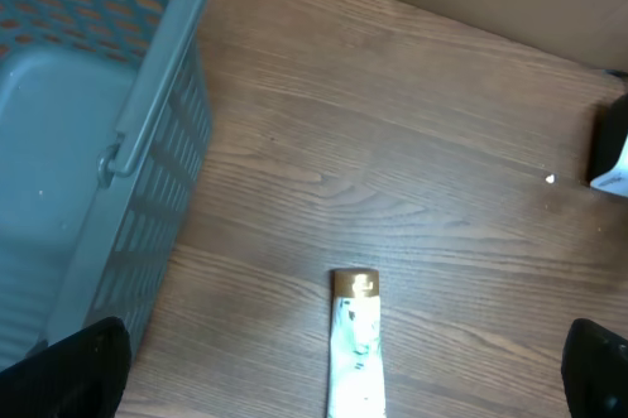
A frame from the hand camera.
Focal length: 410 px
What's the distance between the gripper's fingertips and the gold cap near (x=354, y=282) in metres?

Looks like 0.339 m.

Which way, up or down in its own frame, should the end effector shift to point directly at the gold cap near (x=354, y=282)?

The gripper should go down.

